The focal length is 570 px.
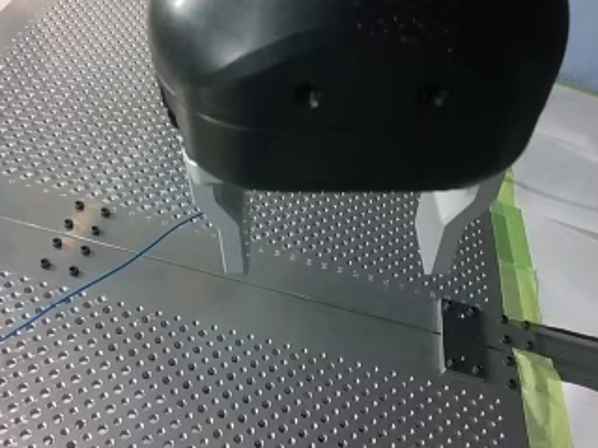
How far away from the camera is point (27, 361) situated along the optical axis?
20.61 inches

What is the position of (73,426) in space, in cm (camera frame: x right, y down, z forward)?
(-19.8, 17.9, 49.5)

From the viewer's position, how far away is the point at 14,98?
754 millimetres

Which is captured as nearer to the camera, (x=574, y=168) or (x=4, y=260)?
(x=4, y=260)

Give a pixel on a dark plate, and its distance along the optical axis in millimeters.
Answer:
(460, 338), 660 millimeters

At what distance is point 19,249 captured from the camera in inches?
23.71

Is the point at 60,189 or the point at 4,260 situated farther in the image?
the point at 60,189

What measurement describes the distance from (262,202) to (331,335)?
8.13 inches

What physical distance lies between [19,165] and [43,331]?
236 mm

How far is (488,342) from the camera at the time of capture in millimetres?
671

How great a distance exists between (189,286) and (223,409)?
14.6 centimetres

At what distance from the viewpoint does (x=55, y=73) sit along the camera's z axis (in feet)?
2.65

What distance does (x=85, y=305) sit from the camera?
57.7cm

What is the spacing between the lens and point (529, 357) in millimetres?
670

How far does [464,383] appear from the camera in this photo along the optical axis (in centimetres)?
62.4

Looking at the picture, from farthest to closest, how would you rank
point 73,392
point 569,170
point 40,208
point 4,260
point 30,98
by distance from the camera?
point 569,170
point 30,98
point 40,208
point 4,260
point 73,392

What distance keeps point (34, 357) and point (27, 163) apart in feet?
0.87

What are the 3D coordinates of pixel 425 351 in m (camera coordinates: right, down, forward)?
(0.143, 0.145, 0.642)

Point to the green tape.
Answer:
(522, 280)
